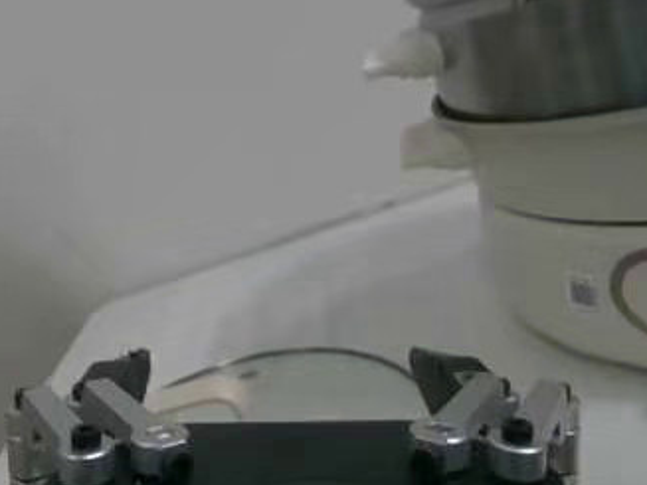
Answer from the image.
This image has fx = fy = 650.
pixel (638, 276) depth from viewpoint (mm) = 327
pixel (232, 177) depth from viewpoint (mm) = 736
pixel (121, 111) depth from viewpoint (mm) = 707
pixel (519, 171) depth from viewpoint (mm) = 352
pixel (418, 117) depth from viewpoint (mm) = 716
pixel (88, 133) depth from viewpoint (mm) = 715
